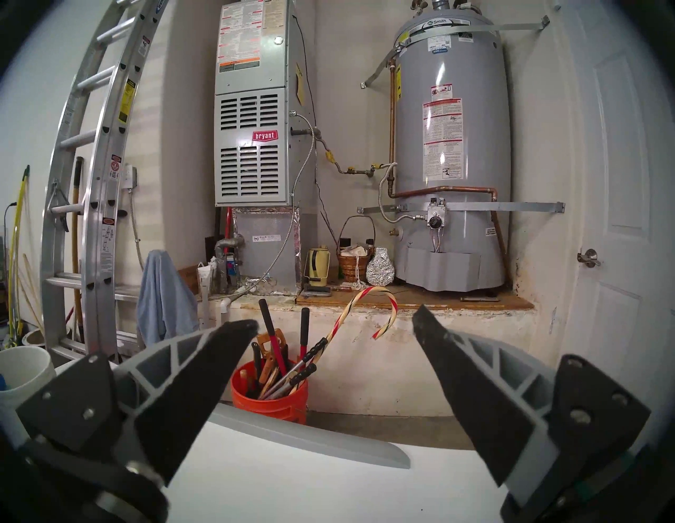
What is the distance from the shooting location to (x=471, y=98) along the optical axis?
1.074 metres

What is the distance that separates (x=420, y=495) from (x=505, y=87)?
163.3 centimetres

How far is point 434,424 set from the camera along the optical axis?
1.163m

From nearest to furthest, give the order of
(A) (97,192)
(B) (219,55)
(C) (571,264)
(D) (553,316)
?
(A) (97,192), (C) (571,264), (D) (553,316), (B) (219,55)

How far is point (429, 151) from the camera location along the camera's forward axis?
46.79 inches

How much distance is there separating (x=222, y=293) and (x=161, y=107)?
970mm

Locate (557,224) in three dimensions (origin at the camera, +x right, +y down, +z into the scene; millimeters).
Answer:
(942, -129, 949)

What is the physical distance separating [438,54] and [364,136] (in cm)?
72.6

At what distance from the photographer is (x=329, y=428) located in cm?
115.7

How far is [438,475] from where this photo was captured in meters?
0.205

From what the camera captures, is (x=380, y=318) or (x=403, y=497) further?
(x=380, y=318)

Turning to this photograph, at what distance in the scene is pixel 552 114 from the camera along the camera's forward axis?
90.8cm

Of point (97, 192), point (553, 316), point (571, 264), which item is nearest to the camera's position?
point (97, 192)

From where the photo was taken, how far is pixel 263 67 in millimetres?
1036

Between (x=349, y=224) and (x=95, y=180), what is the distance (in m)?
1.439

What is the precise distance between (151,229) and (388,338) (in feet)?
4.124

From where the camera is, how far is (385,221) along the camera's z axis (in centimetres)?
172.5

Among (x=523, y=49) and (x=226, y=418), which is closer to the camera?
(x=226, y=418)

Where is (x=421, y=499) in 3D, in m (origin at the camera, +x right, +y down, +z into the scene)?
(0.076, 0.211, 0.182)

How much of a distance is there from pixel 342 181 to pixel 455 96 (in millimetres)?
899

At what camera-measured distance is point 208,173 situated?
5.000 feet

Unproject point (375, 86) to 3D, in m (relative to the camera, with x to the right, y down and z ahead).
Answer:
(0.291, -1.172, 1.678)

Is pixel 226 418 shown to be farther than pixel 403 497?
Yes
